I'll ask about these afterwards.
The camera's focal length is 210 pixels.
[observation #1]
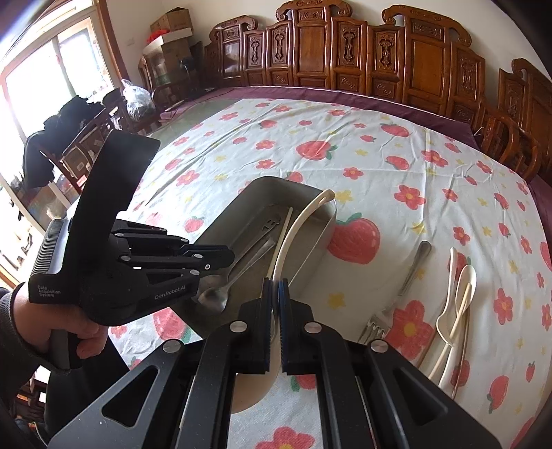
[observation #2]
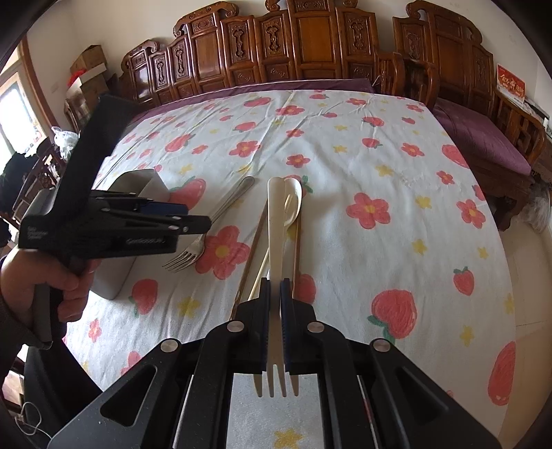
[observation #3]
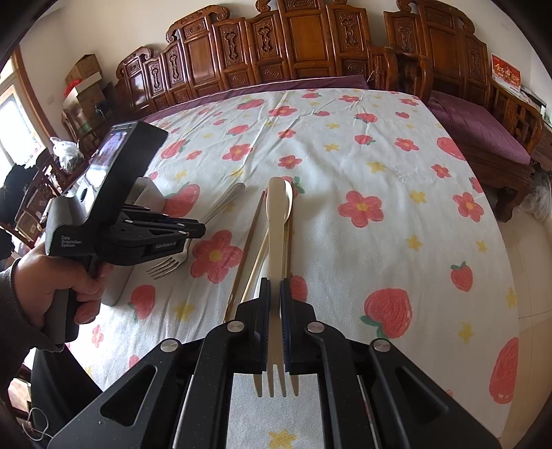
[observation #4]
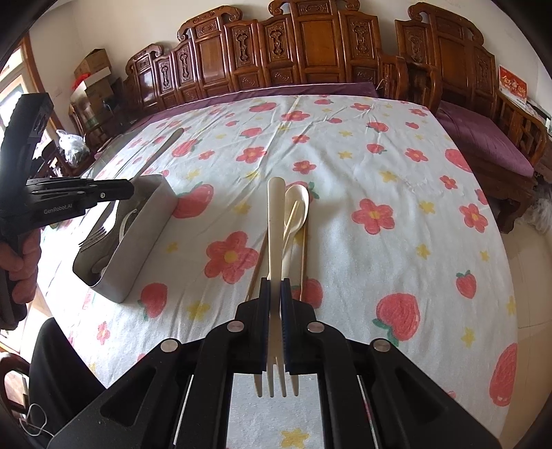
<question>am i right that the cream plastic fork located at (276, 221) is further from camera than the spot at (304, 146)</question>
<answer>no</answer>
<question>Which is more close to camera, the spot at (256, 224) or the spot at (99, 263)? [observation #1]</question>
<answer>spot at (99, 263)</answer>
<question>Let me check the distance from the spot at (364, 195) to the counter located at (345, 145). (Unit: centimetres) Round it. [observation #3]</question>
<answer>12</answer>
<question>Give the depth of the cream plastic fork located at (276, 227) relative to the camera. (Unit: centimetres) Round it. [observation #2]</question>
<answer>13</answer>
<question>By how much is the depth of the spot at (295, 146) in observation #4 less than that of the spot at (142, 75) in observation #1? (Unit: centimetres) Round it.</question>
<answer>90</answer>
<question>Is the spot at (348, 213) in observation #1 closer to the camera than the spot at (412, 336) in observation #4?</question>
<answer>no</answer>
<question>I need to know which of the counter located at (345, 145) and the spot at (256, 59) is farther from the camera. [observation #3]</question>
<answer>spot at (256, 59)</answer>
